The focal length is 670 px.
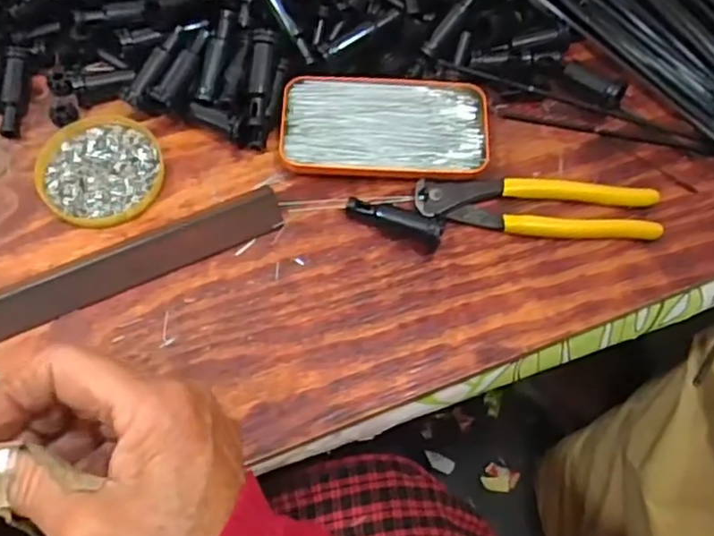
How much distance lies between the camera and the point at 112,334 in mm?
419

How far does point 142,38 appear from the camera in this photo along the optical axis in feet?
1.587

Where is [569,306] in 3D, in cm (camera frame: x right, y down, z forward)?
(13.9, 2.5, 43.7)

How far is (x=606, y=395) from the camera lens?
1.076m

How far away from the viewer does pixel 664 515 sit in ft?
2.404

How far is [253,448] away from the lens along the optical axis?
39.5cm

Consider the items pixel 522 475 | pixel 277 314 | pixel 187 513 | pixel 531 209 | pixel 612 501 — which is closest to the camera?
pixel 187 513

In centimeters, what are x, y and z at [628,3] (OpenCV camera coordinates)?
(21.5, -20.9, 53.3)

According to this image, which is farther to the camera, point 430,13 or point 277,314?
point 430,13

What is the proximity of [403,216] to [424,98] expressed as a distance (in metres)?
0.103

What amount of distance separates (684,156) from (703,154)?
0.014 meters

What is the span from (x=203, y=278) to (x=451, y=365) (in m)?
0.170

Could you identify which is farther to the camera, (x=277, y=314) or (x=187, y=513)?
(x=277, y=314)

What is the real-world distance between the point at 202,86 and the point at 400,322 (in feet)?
0.719

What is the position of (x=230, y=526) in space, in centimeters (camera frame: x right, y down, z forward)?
(-4.4, 9.1, 23.2)

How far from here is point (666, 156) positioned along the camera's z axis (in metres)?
0.493

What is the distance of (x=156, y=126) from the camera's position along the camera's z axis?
18.96 inches

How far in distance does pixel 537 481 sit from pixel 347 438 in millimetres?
795

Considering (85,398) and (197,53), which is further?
(197,53)

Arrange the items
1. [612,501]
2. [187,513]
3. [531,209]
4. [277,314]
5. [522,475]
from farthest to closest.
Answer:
[522,475], [612,501], [531,209], [277,314], [187,513]

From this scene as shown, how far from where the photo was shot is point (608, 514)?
86.0 cm

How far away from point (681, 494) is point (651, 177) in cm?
41.5

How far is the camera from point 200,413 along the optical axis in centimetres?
24.7
